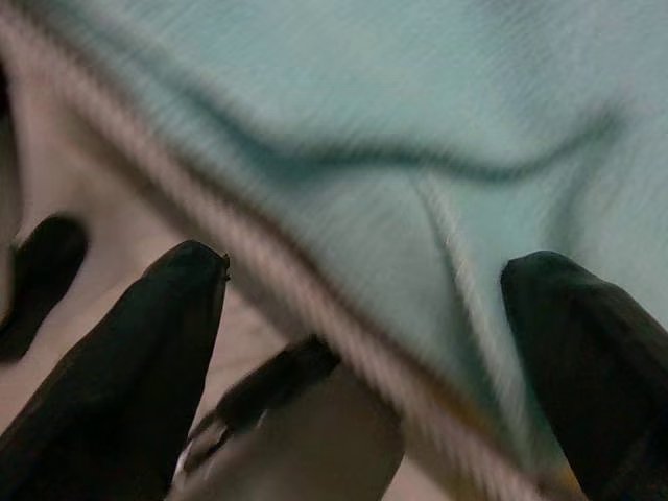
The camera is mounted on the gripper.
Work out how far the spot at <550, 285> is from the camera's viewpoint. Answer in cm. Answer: 8.0 centimetres
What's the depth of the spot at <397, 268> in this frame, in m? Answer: 0.098 metres
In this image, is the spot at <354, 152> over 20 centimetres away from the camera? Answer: no
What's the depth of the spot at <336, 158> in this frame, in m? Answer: 0.089 metres
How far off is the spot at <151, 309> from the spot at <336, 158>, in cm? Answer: 4.6 centimetres
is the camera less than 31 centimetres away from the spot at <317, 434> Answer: yes
